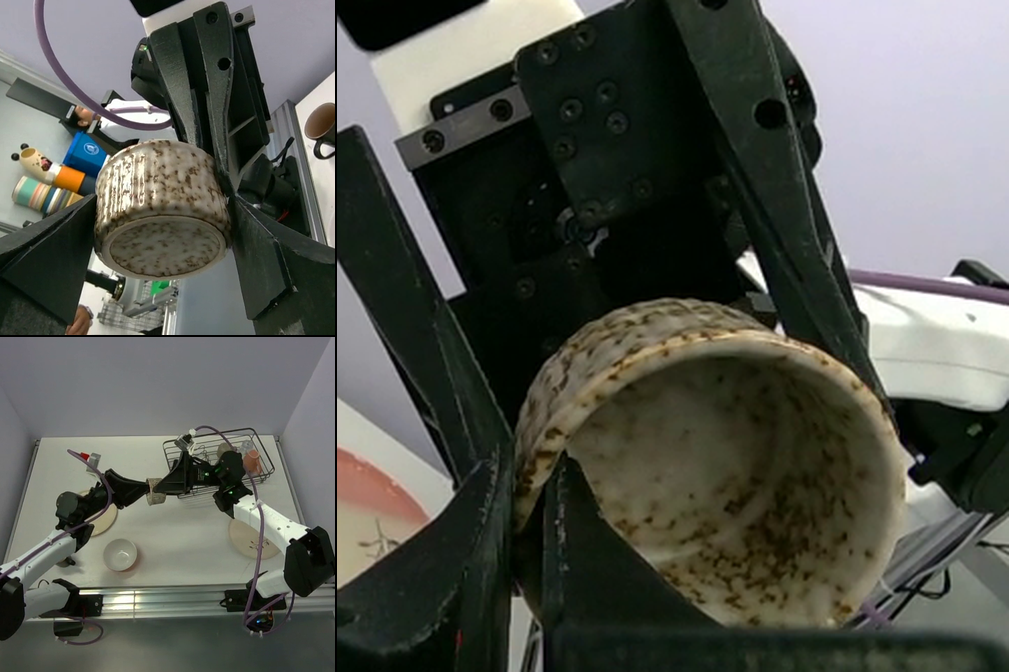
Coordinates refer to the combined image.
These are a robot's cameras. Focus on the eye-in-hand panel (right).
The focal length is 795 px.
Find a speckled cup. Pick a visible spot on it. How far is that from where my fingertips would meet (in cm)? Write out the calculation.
Where the fingertips would meet: at (533, 470), depth ≈ 14.9 cm
Speckled cup: at (730, 472), depth ≈ 17.8 cm
Ahead = object depth - fingertip depth = 17.8 - 14.9 = 2.9 cm
Right of the fingertips ≈ 4.3 cm
Down from the fingertips ≈ 0.4 cm
Total distance = √(ahead² + right² + down²) = √(2.9² + 4.3² + 0.4²) = 5.2 cm
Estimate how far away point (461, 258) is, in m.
0.23
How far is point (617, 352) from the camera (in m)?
0.13
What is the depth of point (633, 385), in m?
0.17
